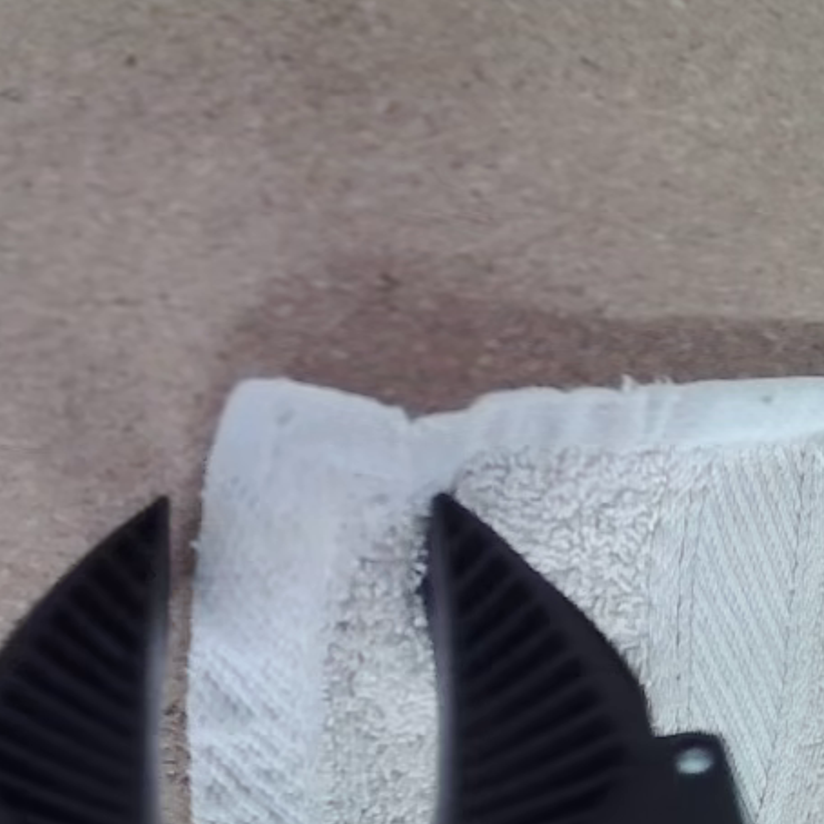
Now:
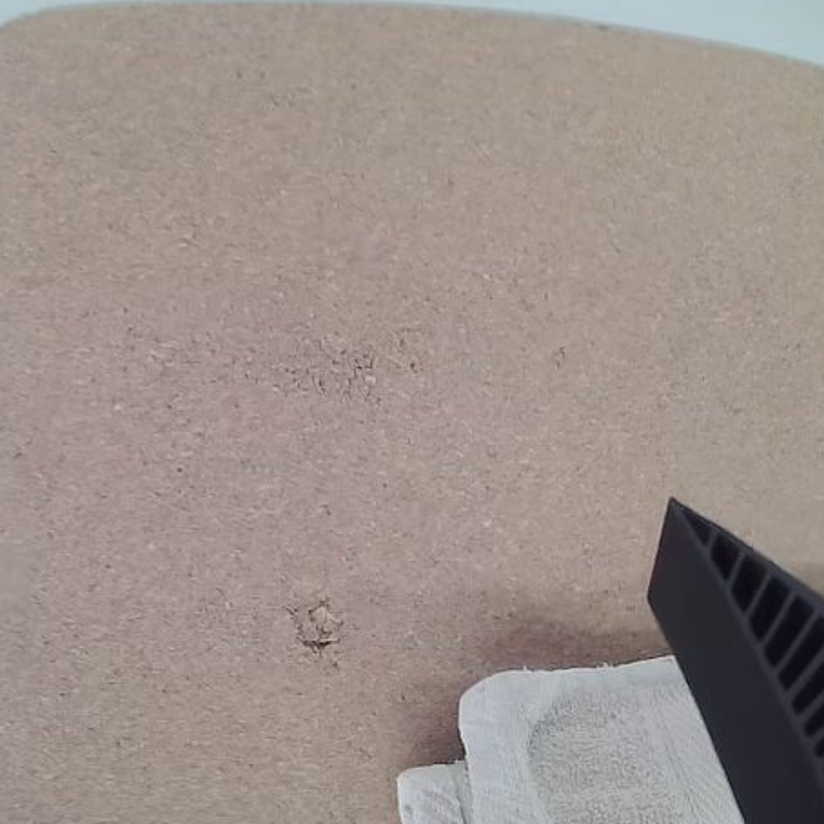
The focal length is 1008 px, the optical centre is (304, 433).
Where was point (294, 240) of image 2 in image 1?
[25, 482]
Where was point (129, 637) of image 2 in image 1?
out of view
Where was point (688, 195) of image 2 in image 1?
out of view
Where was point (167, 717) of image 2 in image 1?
out of view
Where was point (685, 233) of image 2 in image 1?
out of view
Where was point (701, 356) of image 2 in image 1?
out of view
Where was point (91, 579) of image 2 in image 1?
out of view
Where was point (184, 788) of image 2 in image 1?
out of view
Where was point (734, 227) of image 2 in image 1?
out of view
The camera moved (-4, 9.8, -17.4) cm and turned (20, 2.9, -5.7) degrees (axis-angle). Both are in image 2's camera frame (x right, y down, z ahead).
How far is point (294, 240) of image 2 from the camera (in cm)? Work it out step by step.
In image 1: (25, 482)
Lens distortion: too large to triangulate
Depth: about 28.3 cm
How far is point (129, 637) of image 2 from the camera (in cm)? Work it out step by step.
In image 1: out of view, so can't triangulate
Depth: about 26.8 cm
